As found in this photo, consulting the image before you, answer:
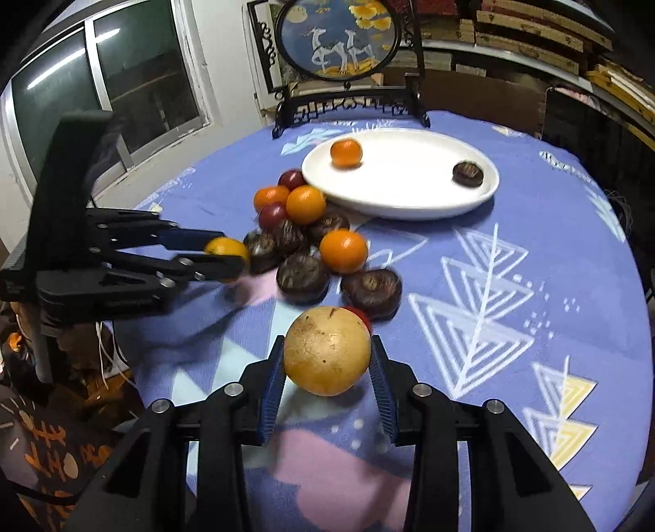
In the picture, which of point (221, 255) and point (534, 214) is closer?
point (221, 255)

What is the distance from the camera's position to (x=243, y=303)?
8.01 inches

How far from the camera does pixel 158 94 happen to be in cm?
87.9

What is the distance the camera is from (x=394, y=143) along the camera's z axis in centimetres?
36.5

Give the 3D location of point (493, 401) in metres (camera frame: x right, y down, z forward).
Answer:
(0.054, 0.040, 0.063)

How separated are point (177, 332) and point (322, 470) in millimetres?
162

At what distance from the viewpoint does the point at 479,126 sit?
0.490 m

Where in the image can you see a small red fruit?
(362, 315)

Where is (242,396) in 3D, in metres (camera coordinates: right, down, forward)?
(-0.028, 0.037, 0.071)

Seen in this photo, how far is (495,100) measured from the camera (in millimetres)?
758

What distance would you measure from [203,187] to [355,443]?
45.6 cm

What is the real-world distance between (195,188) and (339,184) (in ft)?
0.947

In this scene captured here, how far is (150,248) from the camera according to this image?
29.1cm

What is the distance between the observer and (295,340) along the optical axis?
0.340 ft

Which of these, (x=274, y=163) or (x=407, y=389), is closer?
(x=407, y=389)

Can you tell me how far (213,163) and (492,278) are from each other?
57.0 cm

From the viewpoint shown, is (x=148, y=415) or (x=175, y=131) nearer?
(x=148, y=415)

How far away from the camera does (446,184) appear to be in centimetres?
28.0
